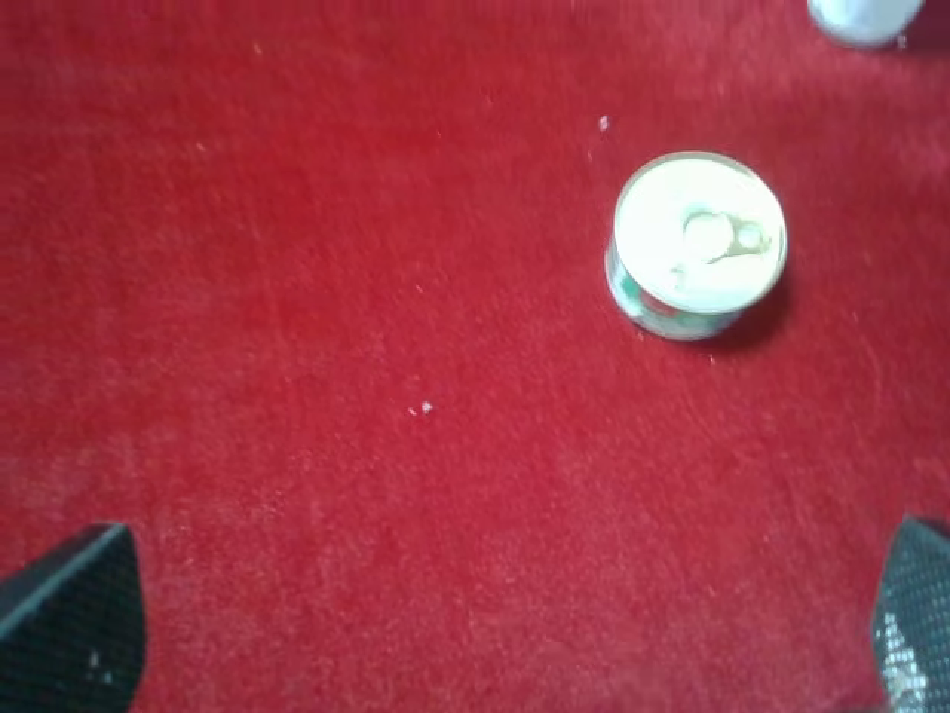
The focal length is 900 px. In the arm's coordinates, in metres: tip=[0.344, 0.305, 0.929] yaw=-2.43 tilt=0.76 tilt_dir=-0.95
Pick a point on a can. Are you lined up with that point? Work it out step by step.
Can: pixel (698, 248)
Where the gripper would land if it went straight down: (443, 652)
Offset right in the picture ~ 0.094 m
Offset up in the picture ~ 0.142 m
Picture right, in the arm's axes = (cos(yaw), sin(yaw)) = (cos(-2.43), sin(-2.43)) = (-0.757, -0.653)
Picture up, in the arm's axes = (-sin(yaw), cos(yaw)) = (0.653, -0.757)
Move = offset right * picture right + offset up * picture up = 0.094 * (-0.757, -0.653) + 0.142 * (0.653, -0.757) = (0.022, -0.169) m
New position = tip + move = (0.344, 0.305) + (0.022, -0.169) = (0.366, 0.136) m
Distance to move = sqrt(0.022**2 + (-0.169)**2) = 0.170 m
Lined up (within 0.02 m)? 0.170 >= 0.02, so no
